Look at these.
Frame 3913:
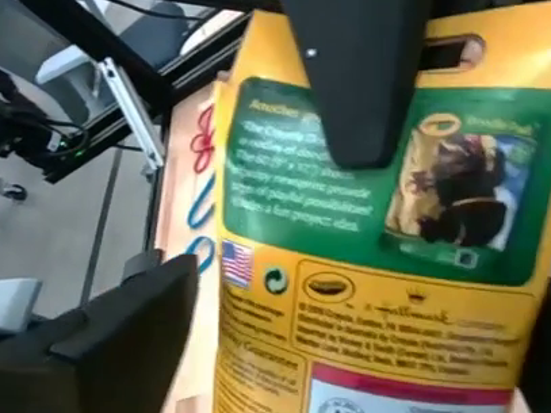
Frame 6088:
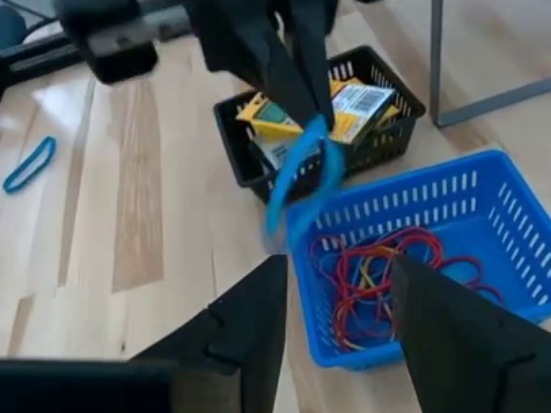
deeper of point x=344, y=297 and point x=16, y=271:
point x=16, y=271
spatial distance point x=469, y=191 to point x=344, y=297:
11.8 cm
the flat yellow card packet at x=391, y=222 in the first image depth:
7.4 cm
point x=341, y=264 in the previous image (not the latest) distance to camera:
7.7 cm
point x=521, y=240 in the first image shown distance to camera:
6.8 cm
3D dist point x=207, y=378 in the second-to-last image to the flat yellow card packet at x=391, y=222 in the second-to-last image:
33.2 cm
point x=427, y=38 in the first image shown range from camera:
7.8 cm
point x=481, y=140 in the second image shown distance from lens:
36.6 cm
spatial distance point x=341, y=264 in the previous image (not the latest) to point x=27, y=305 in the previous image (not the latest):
95.3 cm
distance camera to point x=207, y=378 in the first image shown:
36.6 cm
